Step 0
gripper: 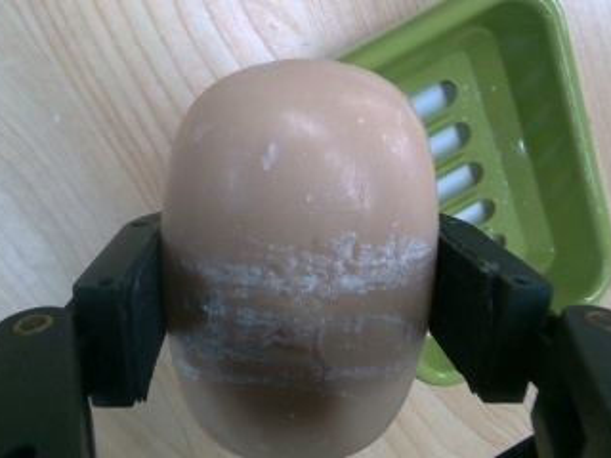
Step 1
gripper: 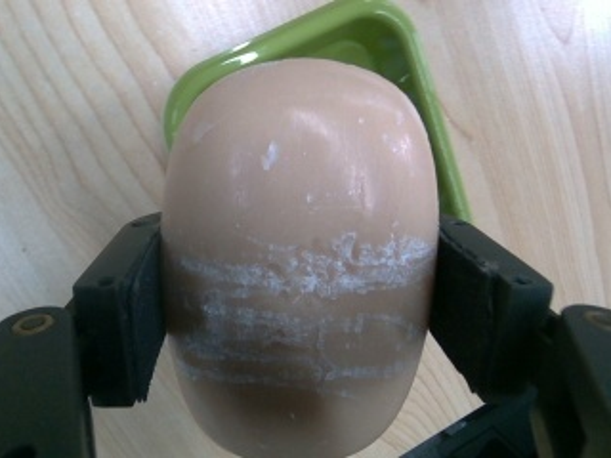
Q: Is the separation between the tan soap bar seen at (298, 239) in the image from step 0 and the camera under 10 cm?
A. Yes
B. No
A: A.
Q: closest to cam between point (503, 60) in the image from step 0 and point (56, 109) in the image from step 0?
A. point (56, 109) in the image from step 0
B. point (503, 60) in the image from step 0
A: A.
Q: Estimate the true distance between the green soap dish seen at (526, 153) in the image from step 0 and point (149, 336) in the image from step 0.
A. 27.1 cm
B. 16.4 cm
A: B.
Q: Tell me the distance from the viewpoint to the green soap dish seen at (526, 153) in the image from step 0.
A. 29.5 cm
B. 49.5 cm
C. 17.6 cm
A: C.
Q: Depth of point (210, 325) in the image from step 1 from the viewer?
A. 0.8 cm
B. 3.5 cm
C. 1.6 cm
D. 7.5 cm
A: D.
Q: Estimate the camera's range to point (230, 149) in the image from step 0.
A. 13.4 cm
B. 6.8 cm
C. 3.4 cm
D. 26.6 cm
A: B.
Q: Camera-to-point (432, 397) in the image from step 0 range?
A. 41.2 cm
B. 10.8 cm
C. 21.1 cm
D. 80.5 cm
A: C.
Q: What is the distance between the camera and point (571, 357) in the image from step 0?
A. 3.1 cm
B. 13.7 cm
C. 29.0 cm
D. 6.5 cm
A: D.
